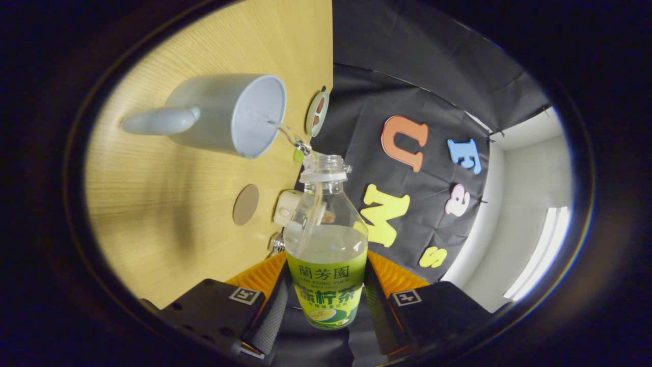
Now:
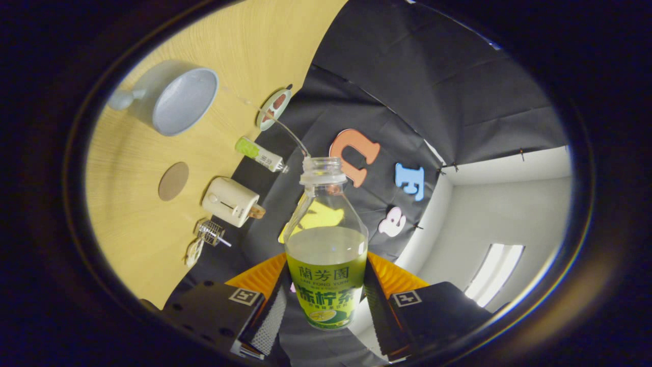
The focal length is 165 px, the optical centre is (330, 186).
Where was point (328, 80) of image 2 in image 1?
[355, 74]
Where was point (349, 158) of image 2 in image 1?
[402, 144]
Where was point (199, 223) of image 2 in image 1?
[272, 238]
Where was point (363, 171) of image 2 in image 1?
[419, 154]
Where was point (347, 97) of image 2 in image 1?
[379, 86]
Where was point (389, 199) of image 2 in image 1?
[450, 177]
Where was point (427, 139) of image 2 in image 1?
[467, 110]
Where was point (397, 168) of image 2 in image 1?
[449, 145]
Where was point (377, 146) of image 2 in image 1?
[424, 126]
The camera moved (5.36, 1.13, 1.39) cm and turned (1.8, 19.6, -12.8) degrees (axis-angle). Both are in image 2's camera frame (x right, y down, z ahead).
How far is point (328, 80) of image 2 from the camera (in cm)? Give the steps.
In image 1: (355, 74)
Lens distortion: too large to triangulate
Depth ≈ 74.8 cm
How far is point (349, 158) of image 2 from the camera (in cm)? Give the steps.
In image 1: (402, 144)
Lens distortion: too large to triangulate
Depth ≈ 90.0 cm
